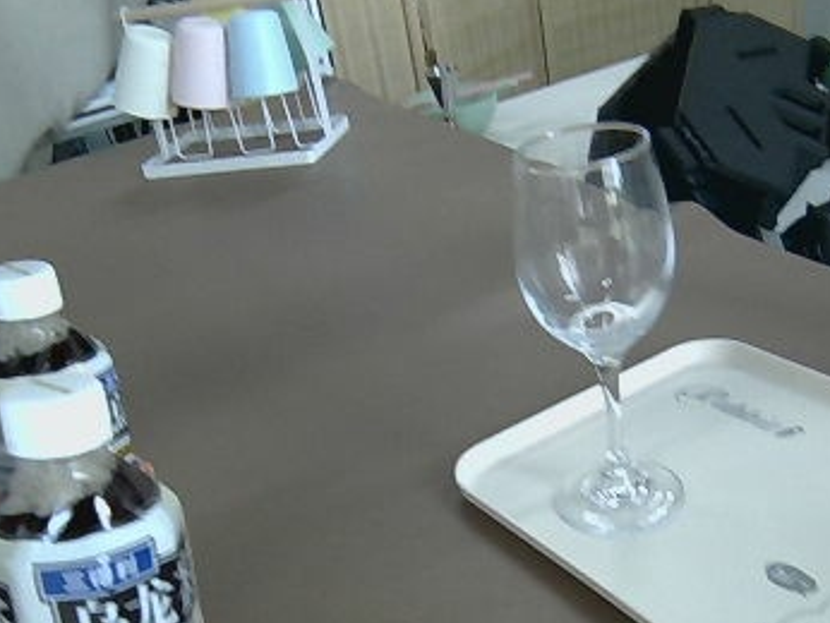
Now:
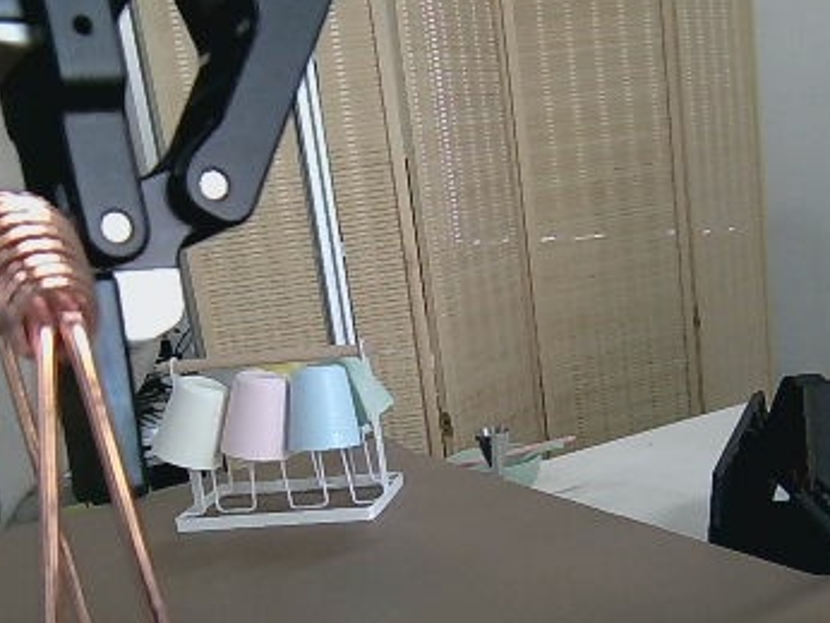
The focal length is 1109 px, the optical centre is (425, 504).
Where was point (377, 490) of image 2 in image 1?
[319, 133]
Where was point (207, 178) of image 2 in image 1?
out of view
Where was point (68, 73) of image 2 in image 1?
out of view
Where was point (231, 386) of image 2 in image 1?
[175, 35]
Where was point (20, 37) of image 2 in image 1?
out of view
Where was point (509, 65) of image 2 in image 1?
out of view
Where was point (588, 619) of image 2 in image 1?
[459, 247]
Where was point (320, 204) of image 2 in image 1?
out of view
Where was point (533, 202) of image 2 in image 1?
out of view
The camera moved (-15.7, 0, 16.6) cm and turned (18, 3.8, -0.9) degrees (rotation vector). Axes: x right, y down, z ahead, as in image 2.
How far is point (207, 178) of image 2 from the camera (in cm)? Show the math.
Same point in image 1: out of view, so can't triangulate
Depth by eye ≈ 18.2 cm
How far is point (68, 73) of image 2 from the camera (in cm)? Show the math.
Same point in image 1: out of view, so can't triangulate
Depth by eye ≈ 16.5 cm
